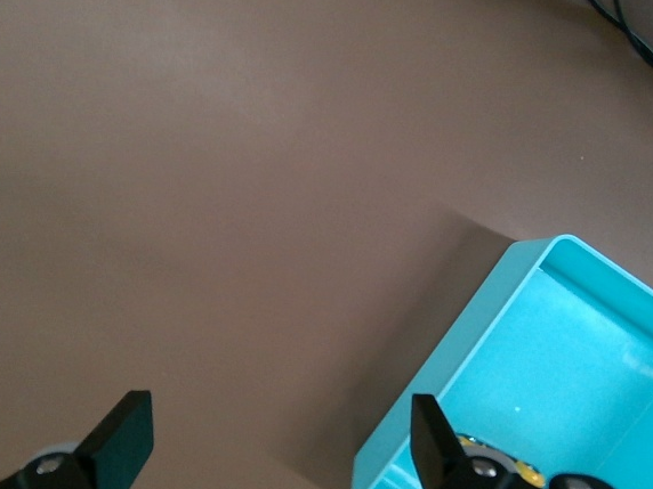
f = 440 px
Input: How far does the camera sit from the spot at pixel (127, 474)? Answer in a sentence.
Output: The camera is separated from the spot at pixel (127, 474) by 12.8 cm.
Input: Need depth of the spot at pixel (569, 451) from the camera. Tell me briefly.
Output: The depth of the spot at pixel (569, 451) is 47.5 cm.
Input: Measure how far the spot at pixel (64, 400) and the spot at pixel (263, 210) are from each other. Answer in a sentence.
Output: As the crow flies, the spot at pixel (64, 400) to the spot at pixel (263, 210) is 30.8 cm.
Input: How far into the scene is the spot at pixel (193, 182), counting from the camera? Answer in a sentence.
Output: The z-distance from the camera to the spot at pixel (193, 182) is 46.7 cm.
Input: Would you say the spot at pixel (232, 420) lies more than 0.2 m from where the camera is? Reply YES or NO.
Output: YES
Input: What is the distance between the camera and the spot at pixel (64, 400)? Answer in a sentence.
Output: Along the camera's viewing axis, the spot at pixel (64, 400) is 48.1 cm out.
